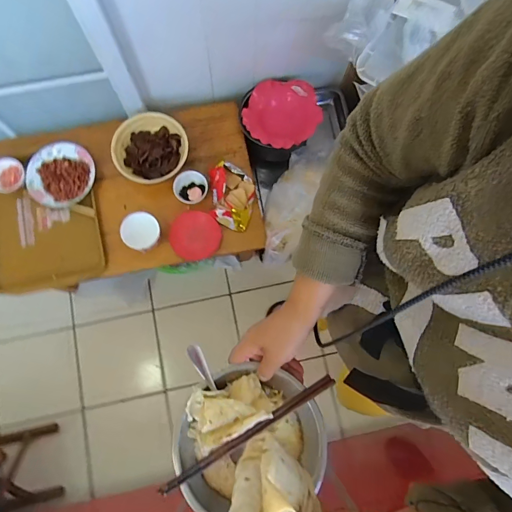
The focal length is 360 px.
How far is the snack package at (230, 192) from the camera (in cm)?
107.7
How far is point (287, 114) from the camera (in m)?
1.136
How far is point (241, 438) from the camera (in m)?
0.446
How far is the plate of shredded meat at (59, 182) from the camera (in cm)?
107.1
